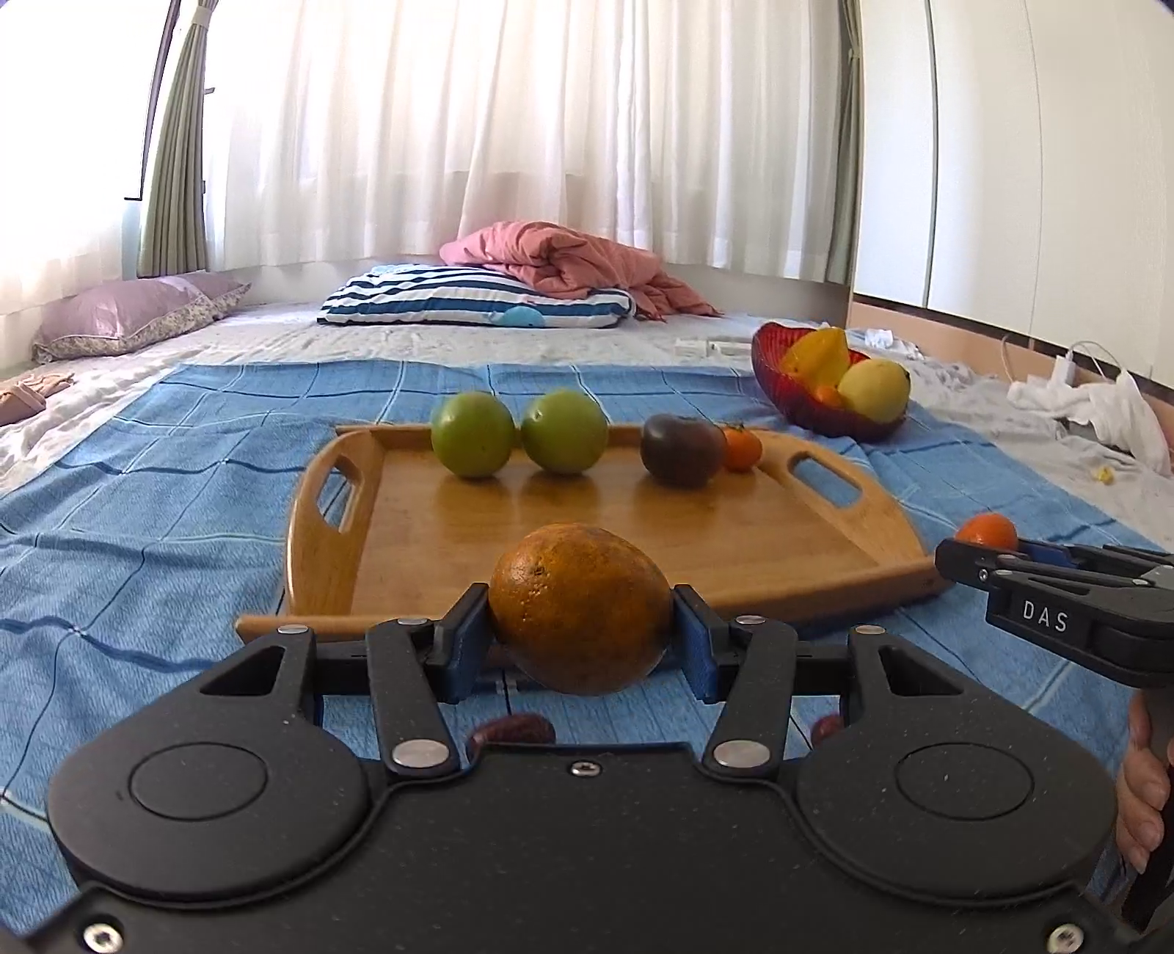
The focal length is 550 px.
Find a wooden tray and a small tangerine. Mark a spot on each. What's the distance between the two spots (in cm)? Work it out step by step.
Wooden tray: pixel (734, 558), depth: about 30.2 cm
Small tangerine: pixel (742, 448), depth: about 41.7 cm
Offset in the image plane: about 7.6 cm
Depth offset = 41.7 - 30.2 = 11.5 cm
Straight-line distance = sqrt(offset in the image plane^2 + depth offset^2) = sqrt(7.6^2 + 11.5^2) = 13.8 cm
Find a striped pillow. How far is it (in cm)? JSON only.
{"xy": [478, 305], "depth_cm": 111.7}
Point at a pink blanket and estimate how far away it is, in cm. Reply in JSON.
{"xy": [566, 265], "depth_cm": 115.6}
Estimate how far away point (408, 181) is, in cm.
147.9
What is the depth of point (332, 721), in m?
0.171
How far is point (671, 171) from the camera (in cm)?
159.9
